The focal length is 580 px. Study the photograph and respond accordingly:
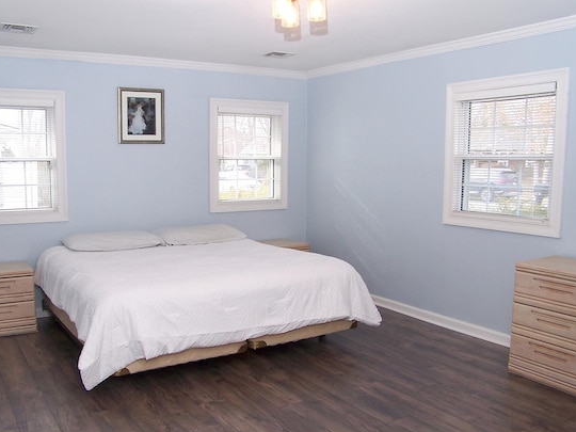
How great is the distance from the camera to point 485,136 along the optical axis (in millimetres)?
4589

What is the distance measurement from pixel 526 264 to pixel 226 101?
338 cm

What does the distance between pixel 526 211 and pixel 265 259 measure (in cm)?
199

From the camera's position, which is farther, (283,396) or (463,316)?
(463,316)

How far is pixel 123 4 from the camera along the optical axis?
356 cm

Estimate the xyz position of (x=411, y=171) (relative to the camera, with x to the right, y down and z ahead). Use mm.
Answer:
(1090, -396, 5147)

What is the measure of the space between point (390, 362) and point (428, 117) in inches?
83.9

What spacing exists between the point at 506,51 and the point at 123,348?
11.1ft

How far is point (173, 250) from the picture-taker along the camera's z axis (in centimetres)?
495

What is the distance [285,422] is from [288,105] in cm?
394

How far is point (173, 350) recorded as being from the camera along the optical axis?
3.51m

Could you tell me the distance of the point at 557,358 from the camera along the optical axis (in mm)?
3565

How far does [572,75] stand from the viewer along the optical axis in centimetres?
392

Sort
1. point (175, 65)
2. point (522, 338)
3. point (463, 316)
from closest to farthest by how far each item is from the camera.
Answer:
point (522, 338) → point (463, 316) → point (175, 65)

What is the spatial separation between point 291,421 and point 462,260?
2.26m

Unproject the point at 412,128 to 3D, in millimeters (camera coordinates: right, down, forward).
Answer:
(1092, -768, 5118)

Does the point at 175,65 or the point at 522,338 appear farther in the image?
the point at 175,65

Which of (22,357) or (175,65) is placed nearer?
(22,357)

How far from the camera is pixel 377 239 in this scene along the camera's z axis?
5544 millimetres

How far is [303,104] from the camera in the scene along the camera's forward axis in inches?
252

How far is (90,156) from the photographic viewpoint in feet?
17.3

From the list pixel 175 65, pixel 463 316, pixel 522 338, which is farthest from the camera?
pixel 175 65

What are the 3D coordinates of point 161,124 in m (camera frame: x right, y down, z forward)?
(-1.22, -0.88, 5.60)
